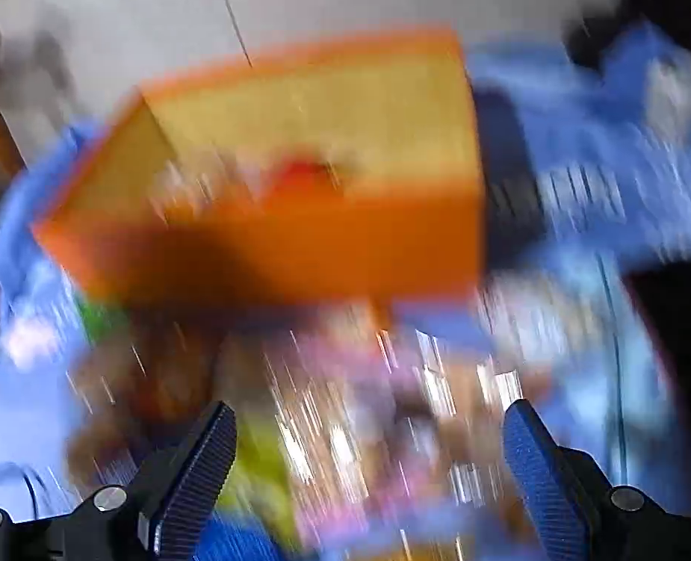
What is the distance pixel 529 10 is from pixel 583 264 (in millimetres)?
331

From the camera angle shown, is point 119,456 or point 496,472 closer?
point 496,472

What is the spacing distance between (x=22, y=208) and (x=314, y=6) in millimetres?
456

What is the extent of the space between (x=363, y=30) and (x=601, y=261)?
38.1 centimetres

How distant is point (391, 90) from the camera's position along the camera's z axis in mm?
414

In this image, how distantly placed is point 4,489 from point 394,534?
35.5 cm

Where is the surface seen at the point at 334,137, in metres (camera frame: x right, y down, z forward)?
(-0.013, -0.150, 0.466)

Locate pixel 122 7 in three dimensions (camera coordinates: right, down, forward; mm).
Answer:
(-293, -354, 471)

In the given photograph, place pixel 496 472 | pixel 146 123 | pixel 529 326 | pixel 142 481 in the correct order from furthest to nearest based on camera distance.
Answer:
pixel 146 123, pixel 529 326, pixel 496 472, pixel 142 481

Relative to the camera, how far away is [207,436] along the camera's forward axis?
9.1cm

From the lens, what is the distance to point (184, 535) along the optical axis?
0.075 m

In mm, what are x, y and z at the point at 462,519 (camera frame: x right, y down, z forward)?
(65, 136, 231)

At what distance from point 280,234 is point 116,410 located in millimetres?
182

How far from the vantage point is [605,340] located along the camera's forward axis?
0.263 m

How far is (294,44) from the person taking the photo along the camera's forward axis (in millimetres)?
517

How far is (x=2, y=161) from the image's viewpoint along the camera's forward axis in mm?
476

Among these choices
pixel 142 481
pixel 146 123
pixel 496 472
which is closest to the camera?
pixel 142 481

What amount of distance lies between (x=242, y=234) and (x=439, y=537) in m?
0.215

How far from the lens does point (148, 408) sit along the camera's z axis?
0.300m

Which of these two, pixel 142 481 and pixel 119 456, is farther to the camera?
pixel 119 456

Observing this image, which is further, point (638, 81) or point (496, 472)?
point (638, 81)

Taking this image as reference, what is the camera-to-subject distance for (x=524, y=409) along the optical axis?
0.101m

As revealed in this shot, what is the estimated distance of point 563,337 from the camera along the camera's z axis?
0.238 metres
